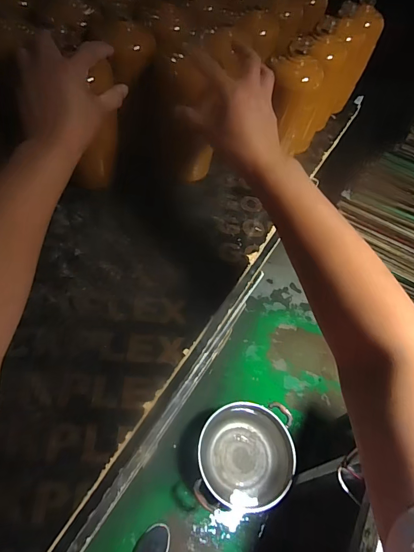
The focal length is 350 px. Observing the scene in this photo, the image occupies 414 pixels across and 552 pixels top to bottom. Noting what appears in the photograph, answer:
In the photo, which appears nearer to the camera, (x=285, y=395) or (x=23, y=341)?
(x=23, y=341)

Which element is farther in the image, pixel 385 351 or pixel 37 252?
pixel 37 252

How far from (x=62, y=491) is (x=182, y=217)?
0.342m

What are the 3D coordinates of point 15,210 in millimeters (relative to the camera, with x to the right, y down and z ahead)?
(-162, -55, 298)

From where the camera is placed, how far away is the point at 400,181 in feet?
4.515

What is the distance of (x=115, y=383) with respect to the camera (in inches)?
14.22

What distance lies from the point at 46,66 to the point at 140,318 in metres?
0.280

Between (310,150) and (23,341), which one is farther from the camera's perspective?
(310,150)

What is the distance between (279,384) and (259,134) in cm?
133.0

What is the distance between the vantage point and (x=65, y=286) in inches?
16.33

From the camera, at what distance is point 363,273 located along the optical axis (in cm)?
29.6

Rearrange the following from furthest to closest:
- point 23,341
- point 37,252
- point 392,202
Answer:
point 392,202, point 23,341, point 37,252

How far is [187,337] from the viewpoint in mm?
397

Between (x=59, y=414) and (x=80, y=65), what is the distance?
34.8 cm

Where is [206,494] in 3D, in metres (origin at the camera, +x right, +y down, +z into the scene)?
(-0.002, 0.688, 1.105)

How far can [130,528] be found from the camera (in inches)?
45.16

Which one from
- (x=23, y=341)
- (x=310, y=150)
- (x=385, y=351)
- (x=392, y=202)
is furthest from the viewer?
(x=392, y=202)

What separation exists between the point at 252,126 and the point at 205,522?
1.314 metres

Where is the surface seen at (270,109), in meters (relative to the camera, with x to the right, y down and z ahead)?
(0.067, -0.176, 0.371)

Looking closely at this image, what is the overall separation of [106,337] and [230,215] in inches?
9.61

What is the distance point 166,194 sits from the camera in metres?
0.513

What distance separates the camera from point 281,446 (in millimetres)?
1227

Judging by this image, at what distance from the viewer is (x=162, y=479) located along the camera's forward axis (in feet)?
4.066
